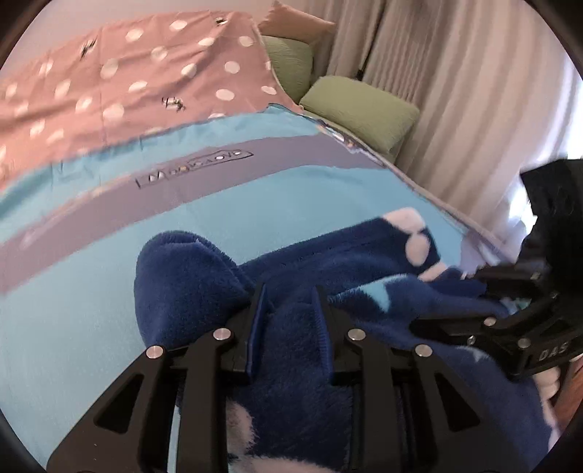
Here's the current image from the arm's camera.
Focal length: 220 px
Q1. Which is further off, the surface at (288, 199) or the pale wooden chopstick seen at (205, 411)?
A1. I can't tell, because I don't see any pale wooden chopstick.

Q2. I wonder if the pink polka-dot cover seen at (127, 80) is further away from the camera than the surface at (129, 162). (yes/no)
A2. yes

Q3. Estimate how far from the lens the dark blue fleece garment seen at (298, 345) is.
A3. The camera's distance to the dark blue fleece garment seen at (298, 345) comes out to 86mm.

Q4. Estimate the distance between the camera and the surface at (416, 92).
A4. From the viewpoint of this photo, the surface at (416, 92) is 762mm away.

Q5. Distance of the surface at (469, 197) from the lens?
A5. The surface at (469, 197) has a depth from the camera of 821mm.

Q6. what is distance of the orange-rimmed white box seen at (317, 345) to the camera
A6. I can't answer that: there isn't an orange-rimmed white box in the photo.

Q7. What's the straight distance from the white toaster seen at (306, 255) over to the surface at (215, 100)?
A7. I'd need a view that shows the white toaster, and this one doesn't.

